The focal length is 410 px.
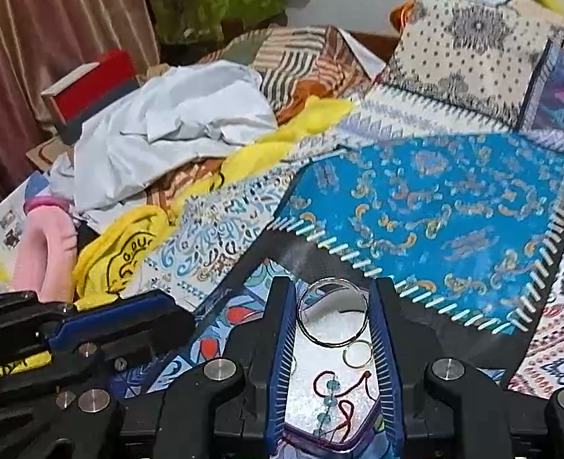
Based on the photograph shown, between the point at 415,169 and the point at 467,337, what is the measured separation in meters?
0.159

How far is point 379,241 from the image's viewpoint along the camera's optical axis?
305 mm

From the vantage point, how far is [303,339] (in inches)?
9.65

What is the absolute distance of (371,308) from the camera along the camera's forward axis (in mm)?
112

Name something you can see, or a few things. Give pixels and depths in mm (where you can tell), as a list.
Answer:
- plain silver bangle (333, 310)
- small clear ring (357, 353)
- jewelry tray (339, 417): 202 mm

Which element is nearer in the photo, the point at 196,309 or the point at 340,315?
the point at 340,315

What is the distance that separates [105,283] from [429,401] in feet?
1.883

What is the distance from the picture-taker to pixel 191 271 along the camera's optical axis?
360mm

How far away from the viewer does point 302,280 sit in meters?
0.291

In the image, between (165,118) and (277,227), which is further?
(165,118)

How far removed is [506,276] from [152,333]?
23.3 centimetres

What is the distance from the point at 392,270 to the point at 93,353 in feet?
0.716

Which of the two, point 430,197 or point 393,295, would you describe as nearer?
point 393,295

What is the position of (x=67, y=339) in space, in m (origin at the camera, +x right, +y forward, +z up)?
(-0.085, 0.143, -0.044)

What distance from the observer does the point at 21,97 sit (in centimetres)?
137.0

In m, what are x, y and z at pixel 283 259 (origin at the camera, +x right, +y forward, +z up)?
(0.001, 0.304, -0.022)

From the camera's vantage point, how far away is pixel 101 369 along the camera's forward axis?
0.129 m

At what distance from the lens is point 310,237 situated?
30.7 centimetres
